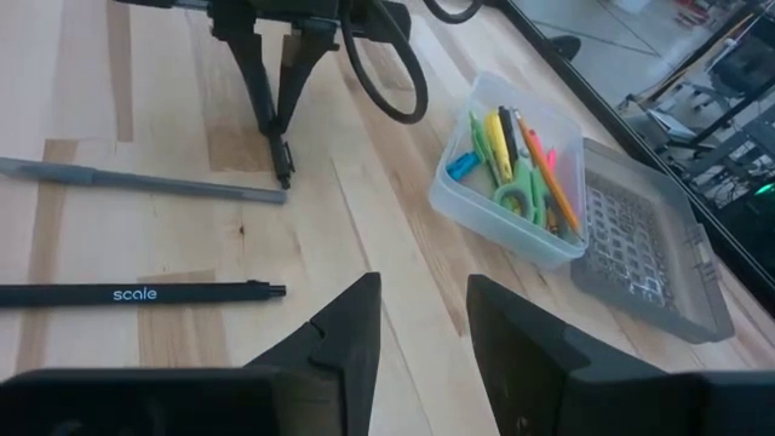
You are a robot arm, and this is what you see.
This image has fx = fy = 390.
### If you packed items into a bag while scanning the picture left to right, would the grey pen at 74,175 go in after the orange pencil at 539,159?
A. no
B. yes
A

### Using a camera frame where z increases straight out from the lens, is the z value of the orange pencil at 539,159 smaller than that of the grey pen at 74,175?
A. no
B. yes
A

### After turning this image a quarter turn counterclockwise, is the grey pen at 74,175 above or below the orange pencil at 539,159?
A. above
B. below
B

